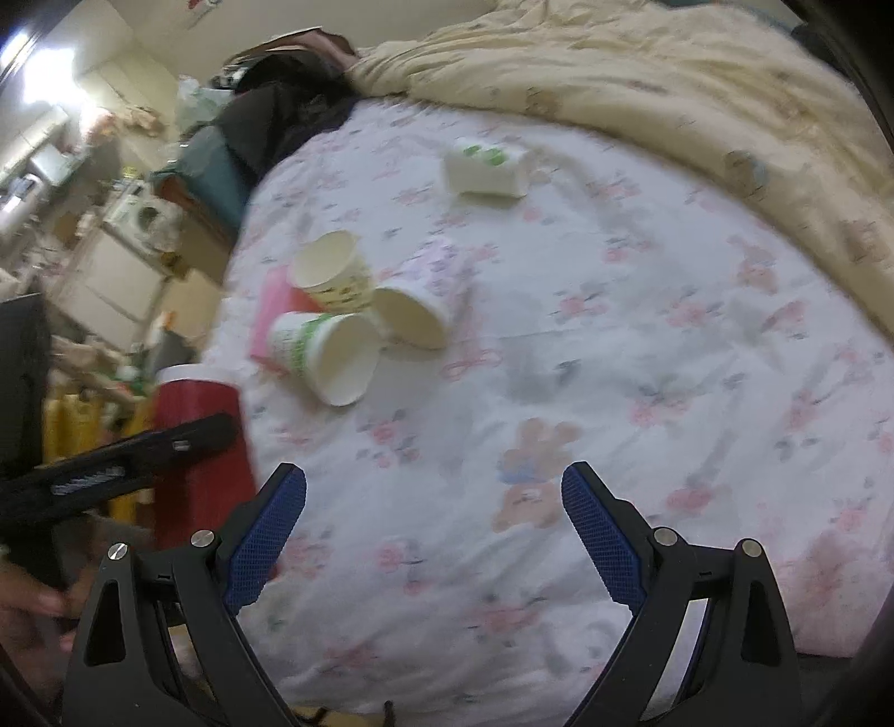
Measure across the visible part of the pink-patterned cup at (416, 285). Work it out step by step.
True size ≈ 5.9 cm
Edges: (390, 275), (463, 304)
Size in pixels = √((463 − 390)² + (304 − 275)²) = 79 px
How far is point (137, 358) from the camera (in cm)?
157.1
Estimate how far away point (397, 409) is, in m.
0.266
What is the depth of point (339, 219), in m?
0.422
